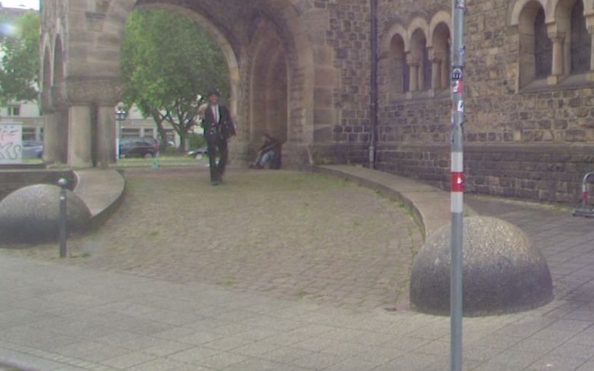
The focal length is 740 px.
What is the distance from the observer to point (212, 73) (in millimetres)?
78519

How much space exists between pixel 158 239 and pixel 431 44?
859 cm

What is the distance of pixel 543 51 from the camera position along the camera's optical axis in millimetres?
13609

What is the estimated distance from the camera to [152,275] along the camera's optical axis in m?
8.64

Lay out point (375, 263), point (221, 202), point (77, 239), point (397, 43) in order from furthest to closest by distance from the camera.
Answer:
point (397, 43) > point (221, 202) > point (77, 239) > point (375, 263)

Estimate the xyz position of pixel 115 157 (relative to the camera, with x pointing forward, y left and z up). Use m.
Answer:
(17.32, 3.80, 0.61)

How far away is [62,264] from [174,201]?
14.4ft

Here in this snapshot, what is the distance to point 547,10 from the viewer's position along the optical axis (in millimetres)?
12823

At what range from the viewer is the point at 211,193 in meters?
14.8

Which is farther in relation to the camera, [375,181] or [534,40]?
[375,181]

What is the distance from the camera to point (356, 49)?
19112 millimetres

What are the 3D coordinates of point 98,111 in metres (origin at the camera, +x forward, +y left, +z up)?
(17.61, 4.23, 1.59)

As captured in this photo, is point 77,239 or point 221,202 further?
point 221,202

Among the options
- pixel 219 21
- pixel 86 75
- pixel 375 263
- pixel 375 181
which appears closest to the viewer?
pixel 375 263

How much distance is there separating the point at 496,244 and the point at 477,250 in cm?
18

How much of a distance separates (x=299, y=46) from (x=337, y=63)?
1.19 metres

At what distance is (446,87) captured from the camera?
16.9 m

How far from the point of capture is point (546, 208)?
12.5 metres

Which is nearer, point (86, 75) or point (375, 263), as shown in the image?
point (375, 263)

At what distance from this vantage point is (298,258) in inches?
358

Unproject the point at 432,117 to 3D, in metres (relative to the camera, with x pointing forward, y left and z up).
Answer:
(16.75, -3.05, 1.48)

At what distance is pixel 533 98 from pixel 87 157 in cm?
951

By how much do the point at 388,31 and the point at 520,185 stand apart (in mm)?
6605
